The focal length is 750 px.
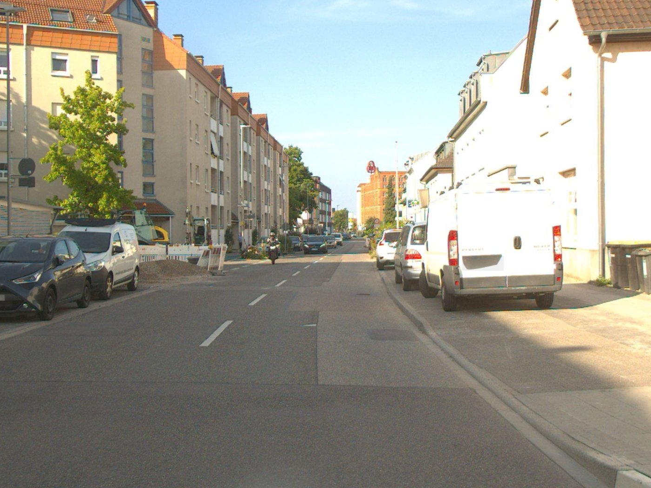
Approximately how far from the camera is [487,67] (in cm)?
3790

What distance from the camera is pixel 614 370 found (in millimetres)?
8275

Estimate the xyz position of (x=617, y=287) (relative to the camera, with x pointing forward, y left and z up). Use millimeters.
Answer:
(17886, -6821, -969)

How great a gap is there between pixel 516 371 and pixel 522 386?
2.42 ft

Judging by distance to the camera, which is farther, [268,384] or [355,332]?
[355,332]

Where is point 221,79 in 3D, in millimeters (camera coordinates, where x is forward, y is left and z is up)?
(67567, 9458, 14217)

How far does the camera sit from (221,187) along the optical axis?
207ft

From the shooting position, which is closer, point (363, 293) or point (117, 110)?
point (363, 293)

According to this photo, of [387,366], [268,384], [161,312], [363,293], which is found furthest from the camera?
[363,293]

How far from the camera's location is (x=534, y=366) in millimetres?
8651

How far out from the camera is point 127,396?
6.90m

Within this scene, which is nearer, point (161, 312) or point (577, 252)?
point (161, 312)

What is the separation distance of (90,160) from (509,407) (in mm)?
36717

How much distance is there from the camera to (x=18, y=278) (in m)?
12.8

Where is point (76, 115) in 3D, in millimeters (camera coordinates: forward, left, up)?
(41312, 13876, 6803)

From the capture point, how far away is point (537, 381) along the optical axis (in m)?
8.00

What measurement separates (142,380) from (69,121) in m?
36.2

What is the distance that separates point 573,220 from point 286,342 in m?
14.7

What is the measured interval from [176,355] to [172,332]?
212cm

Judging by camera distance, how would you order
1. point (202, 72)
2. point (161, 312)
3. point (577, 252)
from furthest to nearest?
1. point (202, 72)
2. point (577, 252)
3. point (161, 312)

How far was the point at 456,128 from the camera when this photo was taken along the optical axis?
155 ft

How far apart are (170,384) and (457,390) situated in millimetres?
2874

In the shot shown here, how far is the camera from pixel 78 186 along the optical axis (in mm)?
39668
